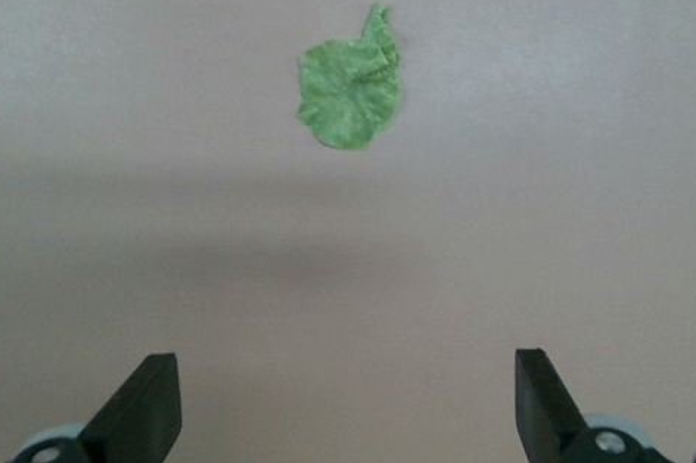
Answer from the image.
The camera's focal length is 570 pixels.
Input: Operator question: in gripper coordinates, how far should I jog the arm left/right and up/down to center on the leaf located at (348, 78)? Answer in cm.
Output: left by 2.4 centimeters, up by 8.4 centimeters
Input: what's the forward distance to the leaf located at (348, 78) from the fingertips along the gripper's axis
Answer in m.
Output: 0.433 meters
